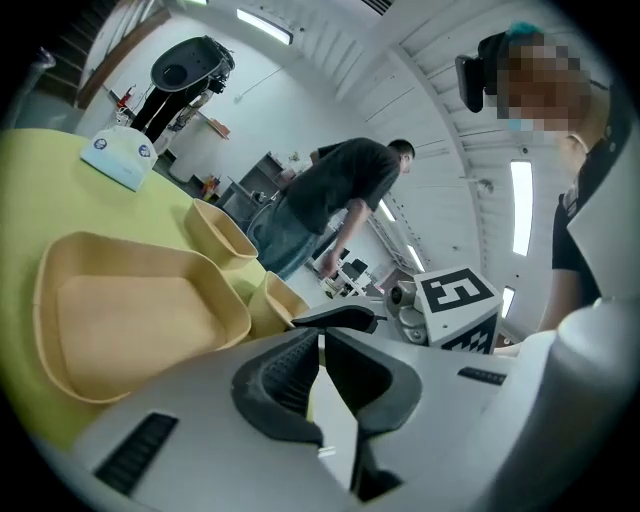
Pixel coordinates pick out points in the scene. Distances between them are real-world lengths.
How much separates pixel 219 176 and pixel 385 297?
2.38 metres

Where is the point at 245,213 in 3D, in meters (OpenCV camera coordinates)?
(-0.987, -0.585, 1.852)

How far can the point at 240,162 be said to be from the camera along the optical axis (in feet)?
5.60

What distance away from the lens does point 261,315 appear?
163 millimetres

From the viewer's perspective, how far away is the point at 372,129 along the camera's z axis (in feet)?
6.61

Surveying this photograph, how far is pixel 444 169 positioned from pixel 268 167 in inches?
96.92

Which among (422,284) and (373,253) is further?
(373,253)

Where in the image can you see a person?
(335, 195)

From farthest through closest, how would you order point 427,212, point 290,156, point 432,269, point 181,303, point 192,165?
point 432,269
point 427,212
point 290,156
point 192,165
point 181,303

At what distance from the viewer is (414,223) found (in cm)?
337.0

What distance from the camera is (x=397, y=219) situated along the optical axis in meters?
3.54

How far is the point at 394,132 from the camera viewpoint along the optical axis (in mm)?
1766

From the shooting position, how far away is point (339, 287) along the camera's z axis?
421.2 cm

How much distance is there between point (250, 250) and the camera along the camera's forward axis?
1.059 ft

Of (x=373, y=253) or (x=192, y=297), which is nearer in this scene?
(x=192, y=297)

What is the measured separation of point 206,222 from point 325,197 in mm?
539

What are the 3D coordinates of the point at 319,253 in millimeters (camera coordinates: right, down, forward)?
(-19, -136, 5166)

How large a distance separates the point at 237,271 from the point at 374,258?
5.34 m
